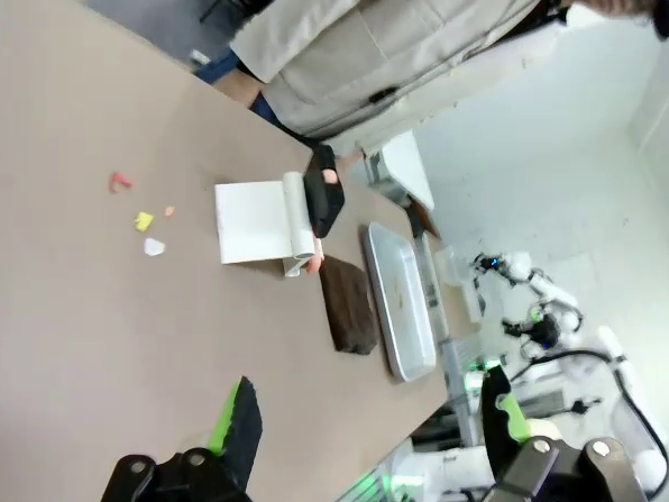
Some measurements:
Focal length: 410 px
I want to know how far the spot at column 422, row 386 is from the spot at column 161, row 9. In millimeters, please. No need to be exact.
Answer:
1980 mm
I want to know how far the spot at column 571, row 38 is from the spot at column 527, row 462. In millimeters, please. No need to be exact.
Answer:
2870 mm
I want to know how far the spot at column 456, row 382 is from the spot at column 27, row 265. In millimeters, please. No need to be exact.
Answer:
2132 mm
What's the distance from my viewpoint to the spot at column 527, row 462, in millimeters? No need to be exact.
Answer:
84 mm
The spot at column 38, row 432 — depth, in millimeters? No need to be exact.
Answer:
222 mm
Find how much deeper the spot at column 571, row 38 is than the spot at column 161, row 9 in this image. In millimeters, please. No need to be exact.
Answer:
445 mm
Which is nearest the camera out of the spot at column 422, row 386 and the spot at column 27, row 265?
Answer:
the spot at column 27, row 265
